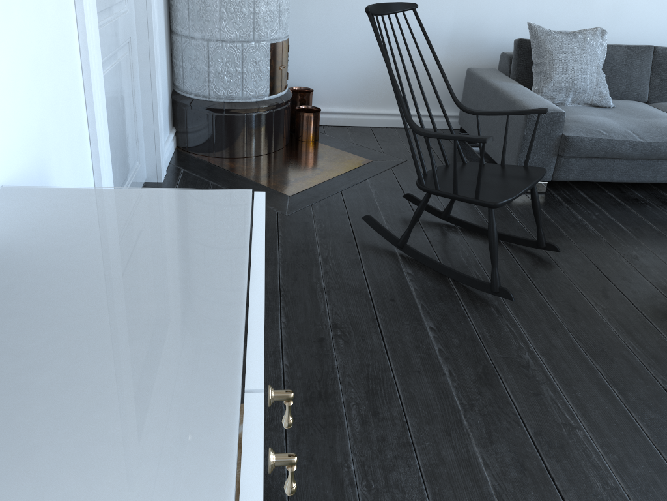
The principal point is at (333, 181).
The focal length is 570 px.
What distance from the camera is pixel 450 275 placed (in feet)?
7.70

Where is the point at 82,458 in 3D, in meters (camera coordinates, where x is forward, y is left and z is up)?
(8.11, 3.55, -3.91)

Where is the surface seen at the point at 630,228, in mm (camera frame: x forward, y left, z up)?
(2883, -1495, -234)

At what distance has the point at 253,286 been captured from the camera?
0.93m

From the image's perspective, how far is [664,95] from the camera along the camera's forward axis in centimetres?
383

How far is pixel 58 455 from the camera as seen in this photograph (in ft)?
26.4

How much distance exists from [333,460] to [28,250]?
9.18m

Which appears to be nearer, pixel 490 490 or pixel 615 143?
pixel 490 490

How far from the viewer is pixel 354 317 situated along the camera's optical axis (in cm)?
207

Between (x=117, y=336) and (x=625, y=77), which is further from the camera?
(x=117, y=336)

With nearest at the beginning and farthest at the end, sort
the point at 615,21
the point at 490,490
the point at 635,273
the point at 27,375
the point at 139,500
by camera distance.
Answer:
the point at 490,490, the point at 635,273, the point at 615,21, the point at 139,500, the point at 27,375

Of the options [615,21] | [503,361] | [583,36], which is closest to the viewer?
[503,361]

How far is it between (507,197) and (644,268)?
0.86 meters

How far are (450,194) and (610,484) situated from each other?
1084 millimetres

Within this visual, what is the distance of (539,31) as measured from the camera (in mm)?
3494

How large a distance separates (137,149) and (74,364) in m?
7.29

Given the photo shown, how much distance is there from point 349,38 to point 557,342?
253 cm

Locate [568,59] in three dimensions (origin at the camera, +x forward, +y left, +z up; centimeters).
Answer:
(343, -141, 74)

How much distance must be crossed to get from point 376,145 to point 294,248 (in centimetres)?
148

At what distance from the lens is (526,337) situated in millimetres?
2035

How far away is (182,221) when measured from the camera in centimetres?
1012

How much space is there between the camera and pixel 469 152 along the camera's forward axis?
378 centimetres
